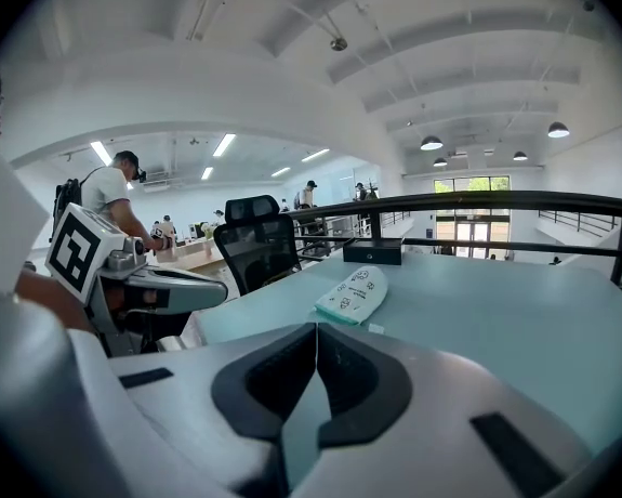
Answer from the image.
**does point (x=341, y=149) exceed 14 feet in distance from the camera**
nope

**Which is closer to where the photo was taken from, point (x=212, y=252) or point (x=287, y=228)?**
point (x=287, y=228)

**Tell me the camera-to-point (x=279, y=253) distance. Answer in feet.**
3.6 feet

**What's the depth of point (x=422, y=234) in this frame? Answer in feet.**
17.4 feet

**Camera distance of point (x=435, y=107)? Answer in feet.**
8.9 feet

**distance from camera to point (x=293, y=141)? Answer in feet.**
7.9 feet

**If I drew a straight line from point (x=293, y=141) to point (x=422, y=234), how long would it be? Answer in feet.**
17.8 feet

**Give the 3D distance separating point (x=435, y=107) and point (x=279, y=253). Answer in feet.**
17.3 feet

